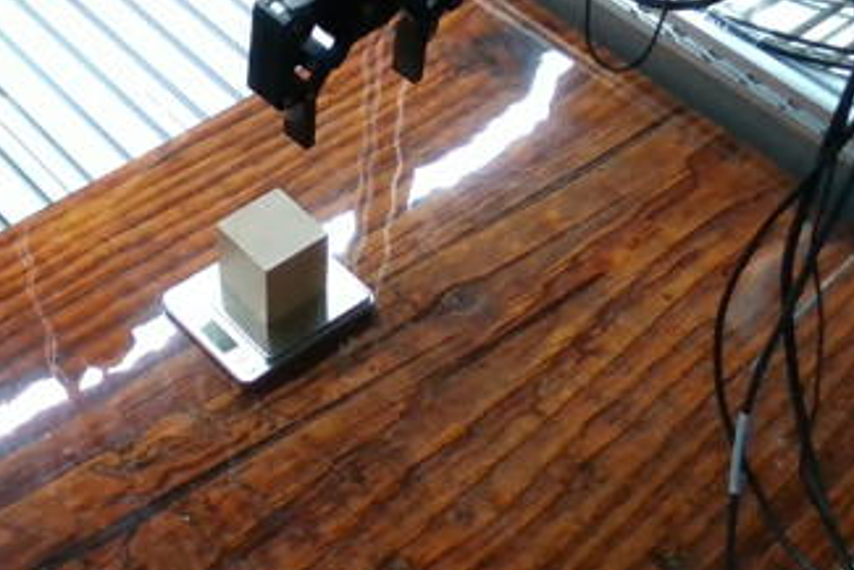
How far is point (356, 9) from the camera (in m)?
0.657
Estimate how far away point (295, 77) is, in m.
0.676
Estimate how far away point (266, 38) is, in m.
0.650
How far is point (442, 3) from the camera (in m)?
0.725
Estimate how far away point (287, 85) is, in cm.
66.5
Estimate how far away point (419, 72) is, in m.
0.748
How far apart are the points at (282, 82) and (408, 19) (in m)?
0.116
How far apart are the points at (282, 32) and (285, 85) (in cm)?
3.5
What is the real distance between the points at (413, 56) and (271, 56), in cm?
12.7
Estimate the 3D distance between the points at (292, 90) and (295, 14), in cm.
5.6
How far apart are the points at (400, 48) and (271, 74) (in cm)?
12.5
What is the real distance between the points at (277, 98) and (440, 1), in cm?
13.0
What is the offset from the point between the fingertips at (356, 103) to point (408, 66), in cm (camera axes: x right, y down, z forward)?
3.3, -2.5, 1.3
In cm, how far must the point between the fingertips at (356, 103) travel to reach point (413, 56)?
4.6
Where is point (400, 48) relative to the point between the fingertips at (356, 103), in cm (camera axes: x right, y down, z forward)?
2.8, -3.6, 0.9
